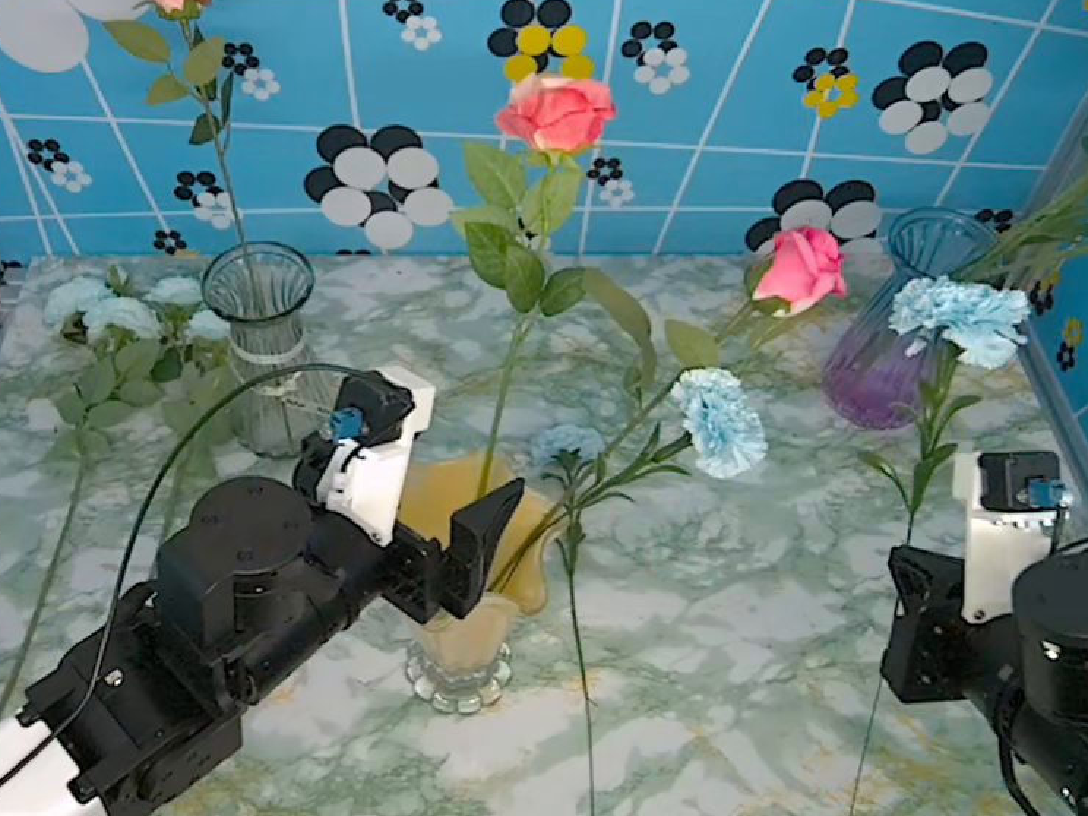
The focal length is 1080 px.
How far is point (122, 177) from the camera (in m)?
1.173
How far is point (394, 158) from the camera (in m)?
1.159
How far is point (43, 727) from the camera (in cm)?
49.7
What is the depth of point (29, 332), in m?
1.180
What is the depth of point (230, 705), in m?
0.523
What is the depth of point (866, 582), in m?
0.982
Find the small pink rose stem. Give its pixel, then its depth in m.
(799, 272), 0.630 m
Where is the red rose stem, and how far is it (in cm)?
(546, 120), 73.7 cm
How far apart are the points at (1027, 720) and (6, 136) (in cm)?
103.8
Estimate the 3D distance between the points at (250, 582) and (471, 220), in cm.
37.9
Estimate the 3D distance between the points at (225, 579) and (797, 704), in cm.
62.4
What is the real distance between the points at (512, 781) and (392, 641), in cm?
15.7
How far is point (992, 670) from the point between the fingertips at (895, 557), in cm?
13.2
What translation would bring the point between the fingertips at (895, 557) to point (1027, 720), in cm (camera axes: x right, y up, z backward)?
-0.2, -5.2, 15.5
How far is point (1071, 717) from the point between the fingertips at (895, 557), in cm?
20.3
